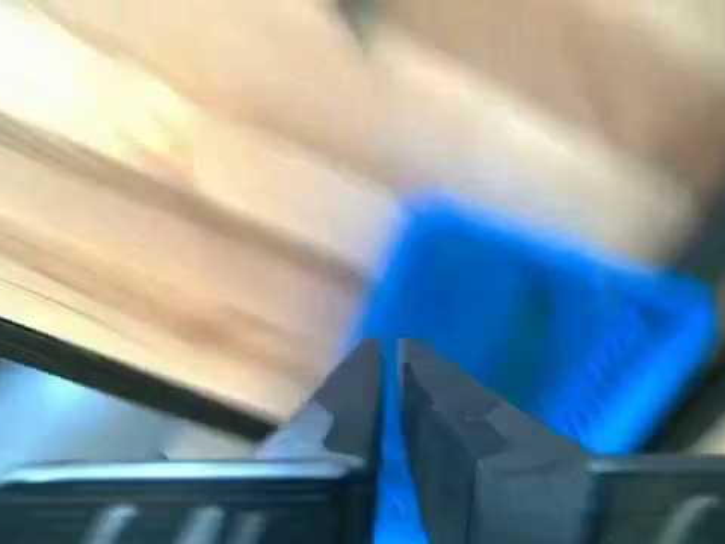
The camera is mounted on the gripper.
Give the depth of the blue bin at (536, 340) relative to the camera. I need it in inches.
8.9 inches
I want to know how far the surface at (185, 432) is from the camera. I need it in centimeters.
25.8 centimeters
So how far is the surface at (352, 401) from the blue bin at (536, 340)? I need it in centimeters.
17.3 centimeters
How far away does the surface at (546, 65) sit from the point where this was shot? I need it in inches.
7.4 inches
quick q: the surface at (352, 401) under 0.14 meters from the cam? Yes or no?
Yes
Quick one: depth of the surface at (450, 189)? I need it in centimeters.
20.6 centimeters
